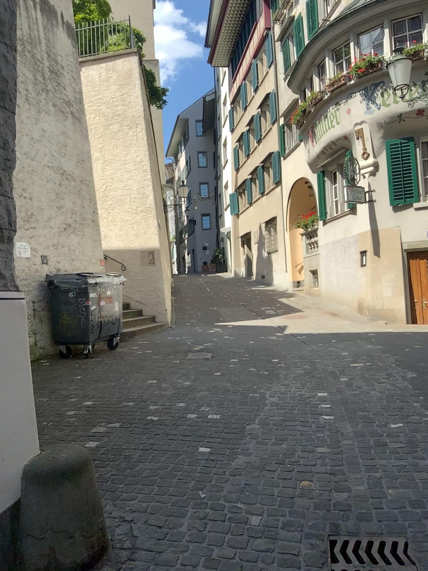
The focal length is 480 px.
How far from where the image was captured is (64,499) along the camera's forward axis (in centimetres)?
207

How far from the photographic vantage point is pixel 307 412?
4207 mm

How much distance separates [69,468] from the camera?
211cm

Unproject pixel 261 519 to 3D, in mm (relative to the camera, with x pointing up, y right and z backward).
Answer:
(-1218, 237, -2455)

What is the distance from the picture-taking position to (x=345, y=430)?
371 centimetres

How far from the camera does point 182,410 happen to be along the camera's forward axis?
439cm

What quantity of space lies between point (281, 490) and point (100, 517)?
109cm

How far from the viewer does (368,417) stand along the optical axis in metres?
4.00

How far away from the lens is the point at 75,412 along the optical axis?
434 centimetres

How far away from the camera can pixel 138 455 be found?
3336 millimetres

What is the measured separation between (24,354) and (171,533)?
1129 millimetres

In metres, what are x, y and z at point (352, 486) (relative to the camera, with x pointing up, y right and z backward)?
(-1.19, 0.81, -2.79)

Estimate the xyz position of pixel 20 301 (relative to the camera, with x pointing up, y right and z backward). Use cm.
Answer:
(-8, -88, -215)

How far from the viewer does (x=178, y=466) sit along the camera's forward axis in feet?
10.3

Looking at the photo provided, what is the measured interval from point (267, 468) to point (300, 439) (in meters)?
0.58
